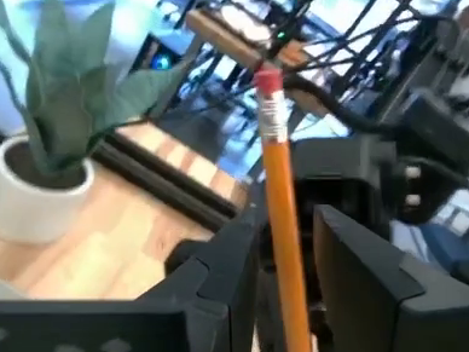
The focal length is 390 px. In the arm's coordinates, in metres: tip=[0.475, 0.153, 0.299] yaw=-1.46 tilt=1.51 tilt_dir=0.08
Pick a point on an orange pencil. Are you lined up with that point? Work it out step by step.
Orange pencil: pixel (279, 212)
Going straight down, the gripper lands at: (284, 224)
Gap right in the image ≈ -0.002 m
Gap up in the image ≈ 0.004 m
Image right, in the arm's axes = (cos(yaw), sin(yaw)) = (cos(-1.46), sin(-1.46)) = (0.111, -0.994)
Image up, in the arm's axes = (-sin(yaw), cos(yaw)) = (0.994, 0.111)
Move = gap right × image right + gap up × image up = -0.002 × (0.111, -0.994) + 0.004 × (0.994, 0.111) = (0.004, 0.002) m
Target = tip + move = (0.475, 0.153) + (0.004, 0.002) = (0.479, 0.155) m
Length of the move = √(0.004² + 0.002²) = 0.004 m
Lined up (within 0.02 m)? 0.004 < 0.02, so yes
